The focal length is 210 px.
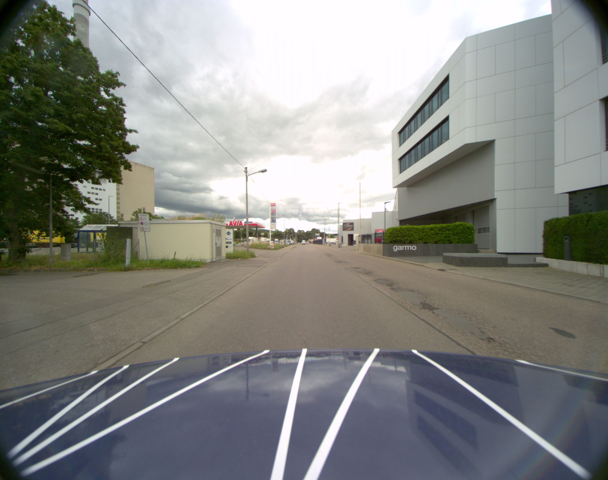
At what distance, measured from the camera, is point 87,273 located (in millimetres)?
11076

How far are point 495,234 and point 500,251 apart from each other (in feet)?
4.31

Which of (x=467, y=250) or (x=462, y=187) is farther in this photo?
(x=462, y=187)

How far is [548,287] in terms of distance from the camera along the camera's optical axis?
671 cm

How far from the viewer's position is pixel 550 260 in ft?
31.8

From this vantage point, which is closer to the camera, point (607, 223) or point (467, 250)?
point (607, 223)

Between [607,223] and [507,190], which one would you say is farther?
[507,190]

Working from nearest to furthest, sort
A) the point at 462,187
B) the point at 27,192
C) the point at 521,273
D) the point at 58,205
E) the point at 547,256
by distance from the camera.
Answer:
the point at 521,273, the point at 547,256, the point at 27,192, the point at 58,205, the point at 462,187

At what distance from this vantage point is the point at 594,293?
19.5ft

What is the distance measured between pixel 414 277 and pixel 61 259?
23.6 metres

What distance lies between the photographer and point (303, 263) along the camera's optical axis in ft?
53.4

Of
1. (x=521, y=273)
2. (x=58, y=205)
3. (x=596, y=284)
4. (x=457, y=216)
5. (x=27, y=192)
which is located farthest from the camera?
(x=457, y=216)

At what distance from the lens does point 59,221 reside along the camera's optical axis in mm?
13303

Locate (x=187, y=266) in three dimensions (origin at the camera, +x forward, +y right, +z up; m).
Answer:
(12.24, -6.78, -1.37)

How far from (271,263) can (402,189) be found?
23.1 meters

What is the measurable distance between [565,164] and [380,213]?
166 feet

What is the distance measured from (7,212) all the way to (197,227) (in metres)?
8.93

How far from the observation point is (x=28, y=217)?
1146cm

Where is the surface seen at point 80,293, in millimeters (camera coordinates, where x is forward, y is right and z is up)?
(6840, -7204, -1627)

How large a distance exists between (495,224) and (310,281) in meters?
15.6

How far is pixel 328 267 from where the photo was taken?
13284mm

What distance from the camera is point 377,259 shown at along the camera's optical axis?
18.0 metres

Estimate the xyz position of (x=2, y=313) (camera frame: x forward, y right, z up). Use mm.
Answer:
(4849, -6882, -1626)
